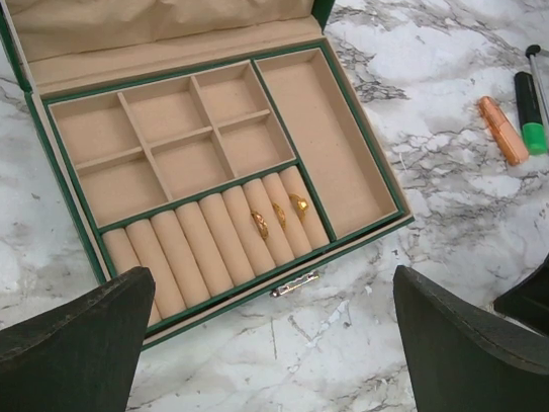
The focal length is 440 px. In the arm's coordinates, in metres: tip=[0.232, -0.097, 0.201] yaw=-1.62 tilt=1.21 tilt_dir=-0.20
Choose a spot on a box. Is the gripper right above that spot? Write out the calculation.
Box: at (227, 180)
Where the gripper would land: (201, 313)
Offset right in the picture ≈ 0.015 m
Offset up in the picture ≈ 0.094 m
Picture right, in the arm's axes = (cos(yaw), sin(yaw)) = (cos(-1.62), sin(-1.62)) = (-0.049, -0.999)
Picture up, in the arm's axes = (-sin(yaw), cos(yaw)) = (0.999, -0.049)
Move = offset right × picture right + offset up × picture up = 0.015 × (-0.049, -0.999) + 0.094 × (0.999, -0.049) = (0.093, -0.020) m
New position = tip + move = (0.232, -0.097) + (0.093, -0.020) = (0.325, -0.117) m
Length of the move = √(0.093² + (-0.020)²) = 0.095 m
Lined up (within 0.02 m)? 0.095 ≥ 0.02, so no
